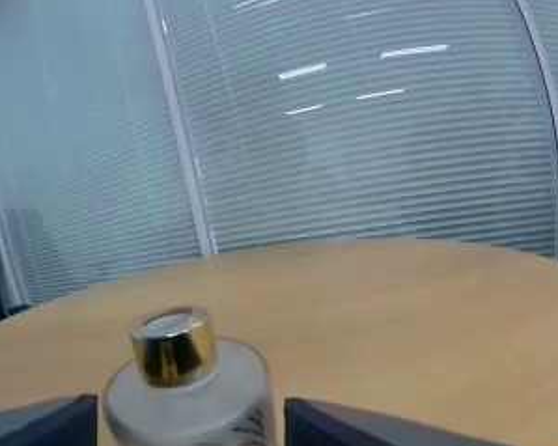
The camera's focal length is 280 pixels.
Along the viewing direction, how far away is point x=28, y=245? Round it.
approximately 0.93 meters

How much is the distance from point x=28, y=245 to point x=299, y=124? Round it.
approximately 1.22 meters

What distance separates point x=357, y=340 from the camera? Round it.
approximately 0.25 meters

